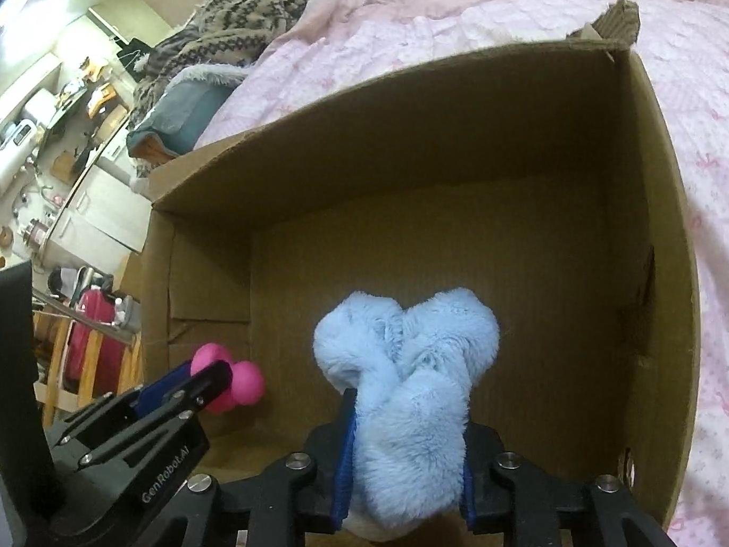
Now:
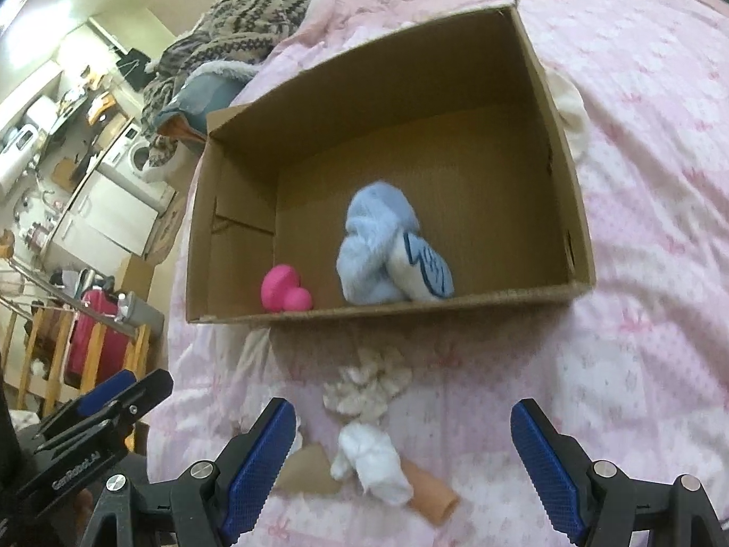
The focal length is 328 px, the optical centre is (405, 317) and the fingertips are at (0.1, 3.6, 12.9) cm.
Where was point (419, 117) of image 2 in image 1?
[441, 181]
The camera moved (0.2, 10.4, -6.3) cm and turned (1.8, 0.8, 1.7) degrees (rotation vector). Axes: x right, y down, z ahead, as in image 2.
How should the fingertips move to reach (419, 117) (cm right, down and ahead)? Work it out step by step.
In image 1: (441, 181)
Lens distortion: too large to triangulate
Estimated depth: about 25.6 cm
Right of the camera: about 1.3 cm
Down from the camera: about -17.9 cm
From the fingertips = (right, down, depth) - fingertips = (1.3, -17.9, 25.6) - (0.1, 3.6, 12.9) = (1.2, -21.5, 12.7) cm
If I closed now, would that point be between the fingertips? no
